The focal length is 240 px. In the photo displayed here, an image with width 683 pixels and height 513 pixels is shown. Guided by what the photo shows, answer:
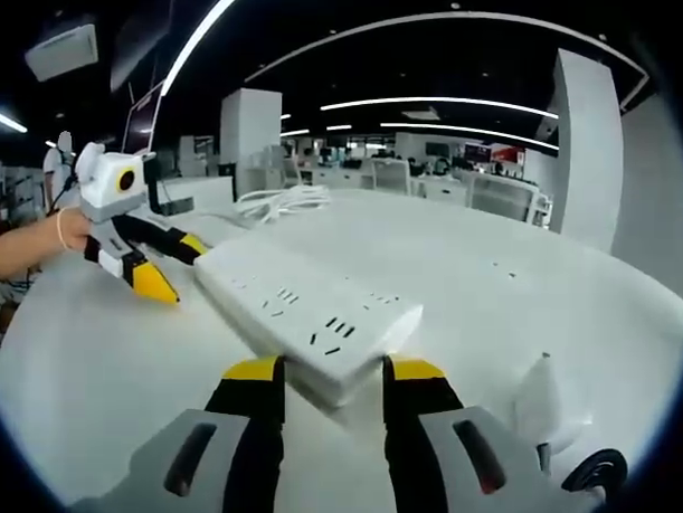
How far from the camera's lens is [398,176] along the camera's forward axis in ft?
7.43

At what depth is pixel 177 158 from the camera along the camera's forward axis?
3.97 m

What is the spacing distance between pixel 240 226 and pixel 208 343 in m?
0.32

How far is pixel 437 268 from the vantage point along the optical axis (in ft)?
0.95

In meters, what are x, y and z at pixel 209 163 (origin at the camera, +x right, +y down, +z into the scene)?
(-2.913, -2.069, 4.381)

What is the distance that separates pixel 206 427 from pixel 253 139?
4644mm

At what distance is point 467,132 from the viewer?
13.143 ft

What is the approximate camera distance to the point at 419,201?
80.2 cm

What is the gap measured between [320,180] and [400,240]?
282.3 cm

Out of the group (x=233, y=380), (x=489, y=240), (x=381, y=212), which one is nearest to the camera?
(x=233, y=380)

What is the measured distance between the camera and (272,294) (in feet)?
0.53

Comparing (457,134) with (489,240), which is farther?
(457,134)

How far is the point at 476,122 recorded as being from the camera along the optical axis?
3.81 meters

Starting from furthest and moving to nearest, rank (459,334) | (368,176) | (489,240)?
(368,176)
(489,240)
(459,334)

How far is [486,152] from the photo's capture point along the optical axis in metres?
3.84

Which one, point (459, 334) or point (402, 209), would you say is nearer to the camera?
point (459, 334)

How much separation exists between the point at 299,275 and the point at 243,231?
26.8cm

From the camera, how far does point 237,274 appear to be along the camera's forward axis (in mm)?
187

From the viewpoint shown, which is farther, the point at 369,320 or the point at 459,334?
the point at 459,334

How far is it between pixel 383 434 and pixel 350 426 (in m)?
0.02

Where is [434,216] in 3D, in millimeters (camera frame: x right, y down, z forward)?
(248, -107, 592)

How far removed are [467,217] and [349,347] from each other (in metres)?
0.65

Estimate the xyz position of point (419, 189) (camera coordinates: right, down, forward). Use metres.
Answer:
(0.811, -0.691, 2.289)
